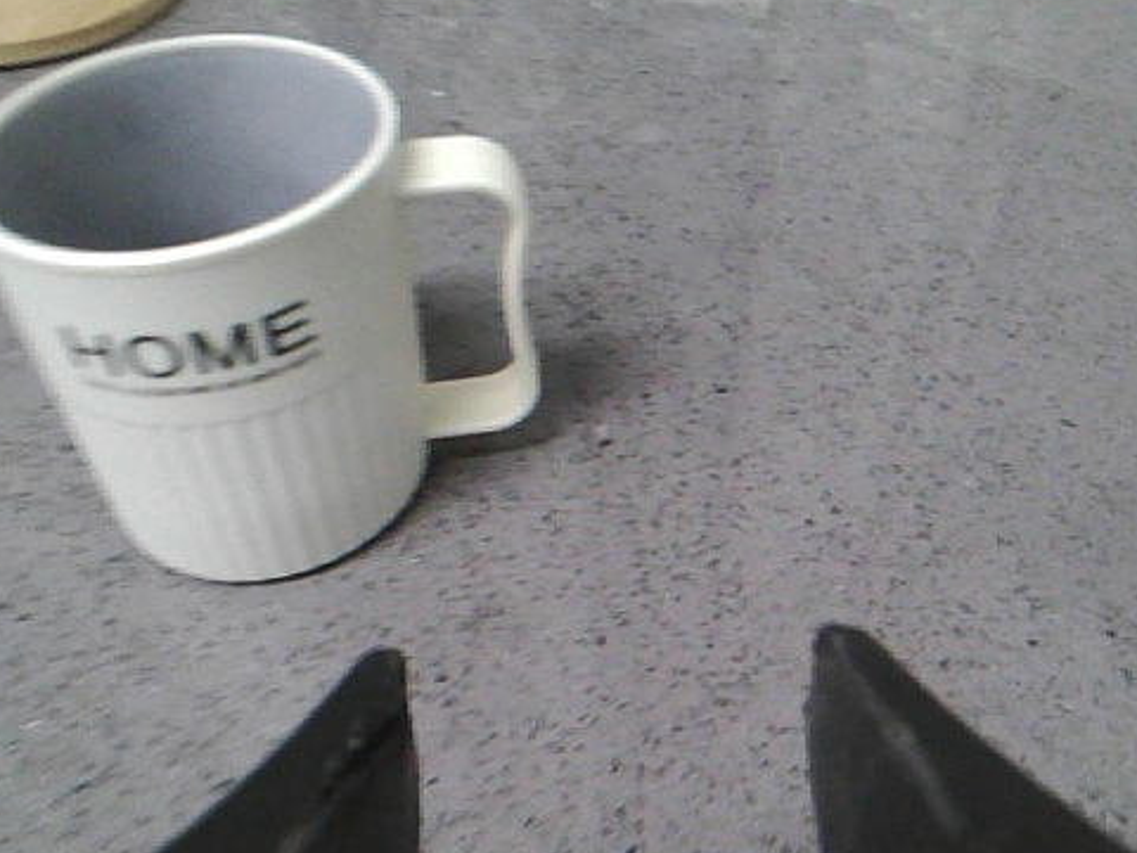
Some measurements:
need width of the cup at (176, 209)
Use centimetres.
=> 10.0 centimetres
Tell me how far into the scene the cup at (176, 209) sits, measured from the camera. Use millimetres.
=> 263 millimetres
